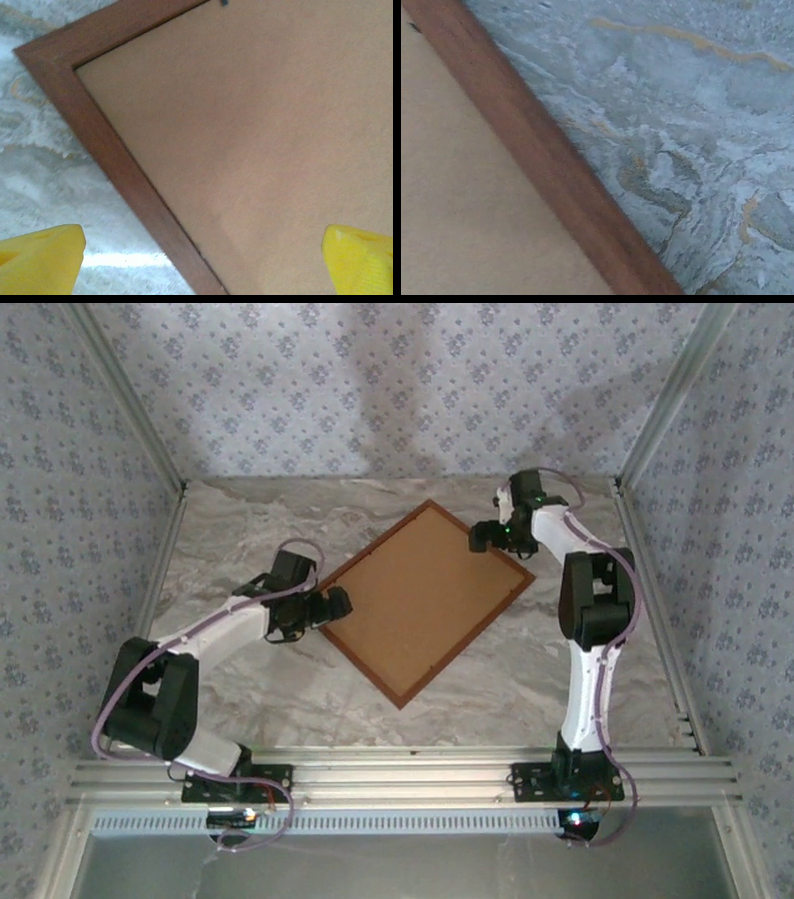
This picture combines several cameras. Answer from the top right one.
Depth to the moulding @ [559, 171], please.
123 mm
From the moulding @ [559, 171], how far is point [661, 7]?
60 mm
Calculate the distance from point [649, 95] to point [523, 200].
53 mm
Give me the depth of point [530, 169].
123 mm
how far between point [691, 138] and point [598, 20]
48 mm
